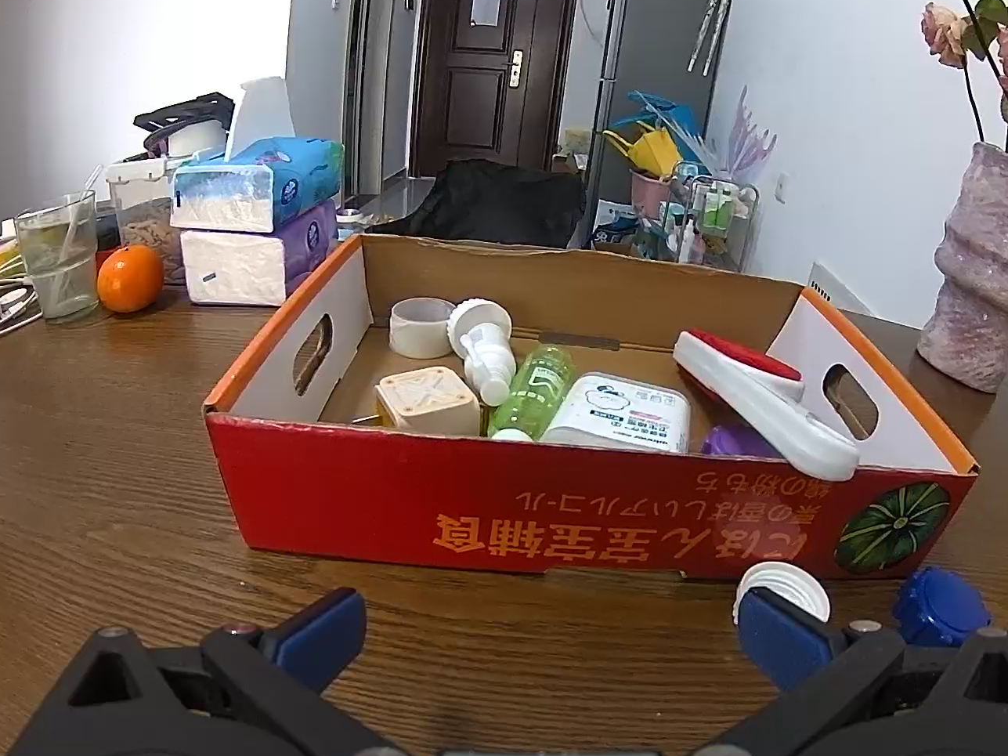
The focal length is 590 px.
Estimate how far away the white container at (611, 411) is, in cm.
28.1
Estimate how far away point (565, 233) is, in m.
1.56
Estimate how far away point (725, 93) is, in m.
2.25
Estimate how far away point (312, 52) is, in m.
2.24
